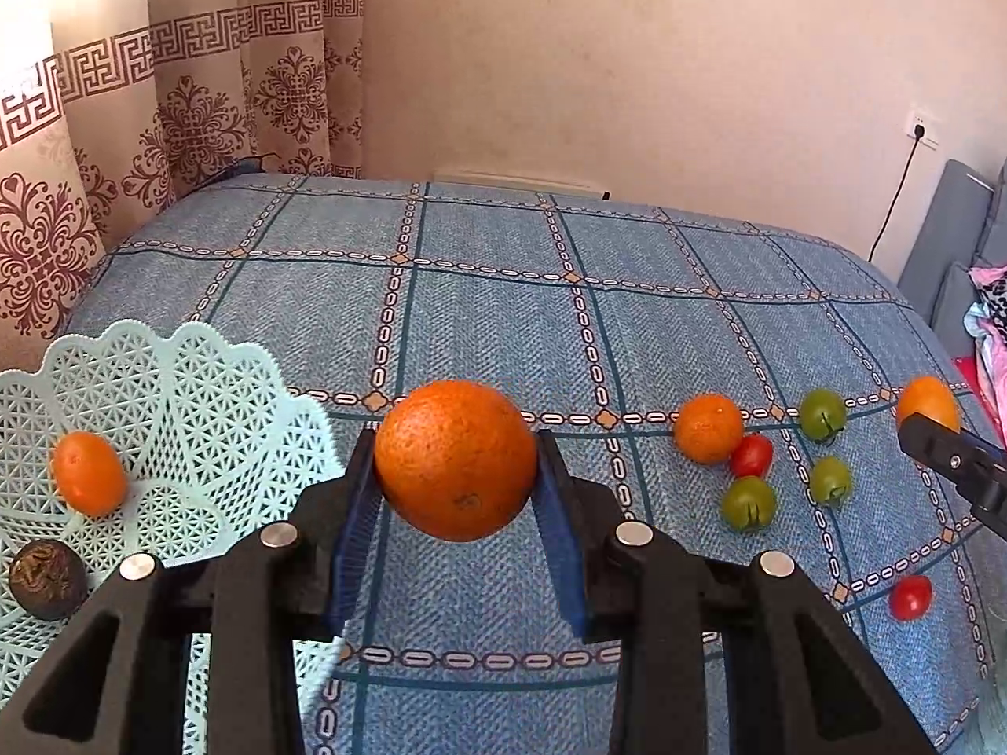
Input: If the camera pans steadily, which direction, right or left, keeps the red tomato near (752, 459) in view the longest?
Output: right
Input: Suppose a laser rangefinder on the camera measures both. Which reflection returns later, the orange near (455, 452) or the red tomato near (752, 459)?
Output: the red tomato
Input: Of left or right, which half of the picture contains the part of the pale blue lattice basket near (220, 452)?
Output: left
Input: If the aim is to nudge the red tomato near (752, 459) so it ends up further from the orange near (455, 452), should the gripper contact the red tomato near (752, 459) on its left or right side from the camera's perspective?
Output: left
